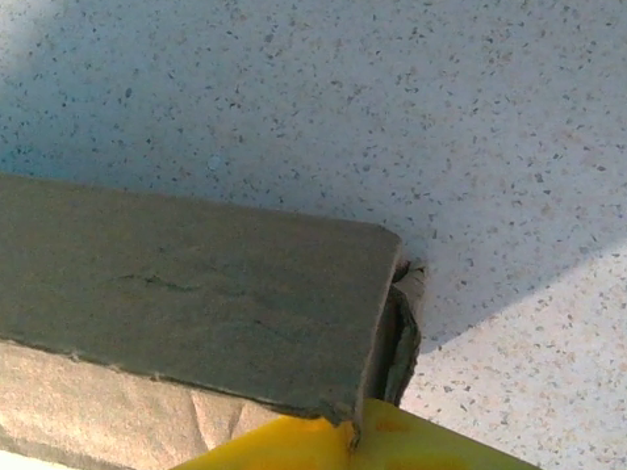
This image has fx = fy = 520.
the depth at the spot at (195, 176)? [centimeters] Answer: Approximately 28.3 centimeters
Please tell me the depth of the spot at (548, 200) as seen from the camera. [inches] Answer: Approximately 9.4 inches
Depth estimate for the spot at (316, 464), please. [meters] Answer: Approximately 0.070 meters
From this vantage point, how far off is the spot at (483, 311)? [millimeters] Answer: Approximately 249 millimeters
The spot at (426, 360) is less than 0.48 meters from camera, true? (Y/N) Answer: Y
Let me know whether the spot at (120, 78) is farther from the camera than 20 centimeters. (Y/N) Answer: Y
